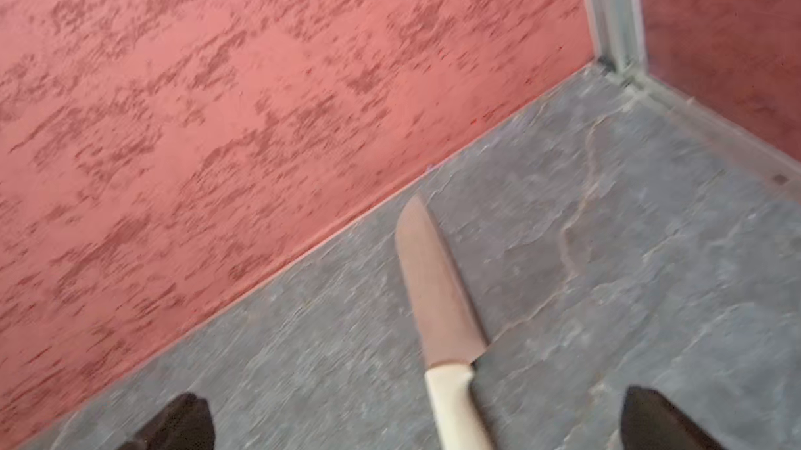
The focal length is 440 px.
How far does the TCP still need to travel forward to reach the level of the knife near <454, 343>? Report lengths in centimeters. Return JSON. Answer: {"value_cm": 19.1}
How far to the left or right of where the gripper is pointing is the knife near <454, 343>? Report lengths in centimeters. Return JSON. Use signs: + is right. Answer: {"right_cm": 3.3}
